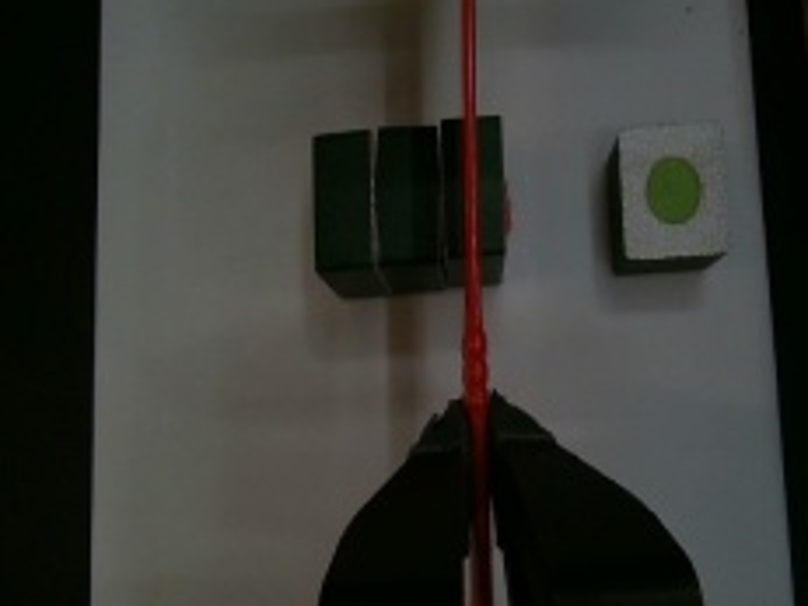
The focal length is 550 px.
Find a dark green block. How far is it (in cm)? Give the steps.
Pixel: (407, 183)
Opposite edges: (379, 210), (439, 208)
Apparent span = √((439 − 379)² + (210 − 208)²) = 60 px
Physical span ≈ 2.0 cm
Depth = focal length × physical span ÷ apparent span = 550 × 2.0 ÷ 60 = 18.3 cm
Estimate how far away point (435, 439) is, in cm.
11.4
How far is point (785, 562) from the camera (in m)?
0.201
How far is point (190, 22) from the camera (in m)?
0.230
